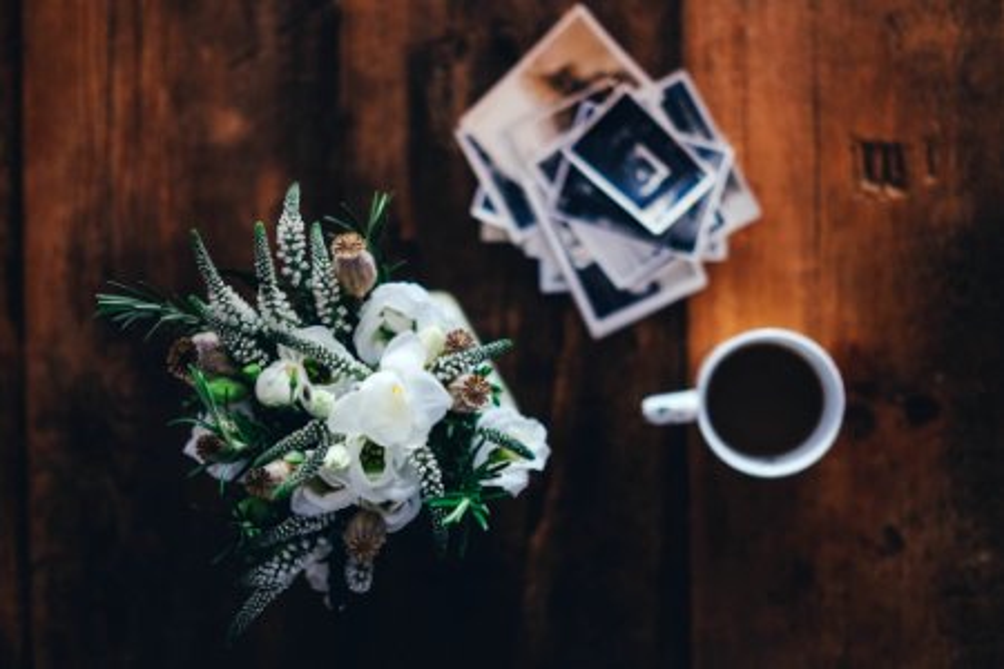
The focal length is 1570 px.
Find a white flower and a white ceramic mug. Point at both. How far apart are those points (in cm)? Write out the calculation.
White flower: at (362, 485), depth ≈ 78.8 cm
White ceramic mug: at (721, 447), depth ≈ 96.3 cm
Difference in the image plane ≈ 20.5 cm
Depth difference = 96.3 - 78.8 = 17.5 cm
Distance = sqrt(difference in the image plane^2 + depth difference^2) = sqrt(20.5^2 + 17.5^2) = 27.0 cm
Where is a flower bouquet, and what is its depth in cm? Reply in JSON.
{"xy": [335, 404], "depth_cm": 77.7}
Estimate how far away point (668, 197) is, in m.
1.006
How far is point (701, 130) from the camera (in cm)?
101.4
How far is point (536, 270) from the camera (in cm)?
101.7
